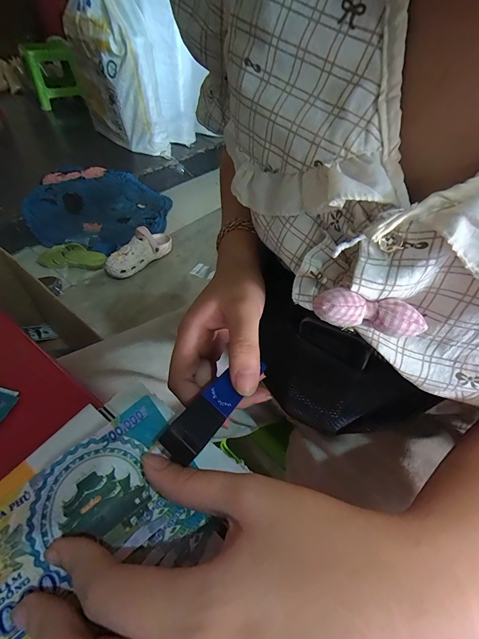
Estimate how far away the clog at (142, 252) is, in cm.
102.5
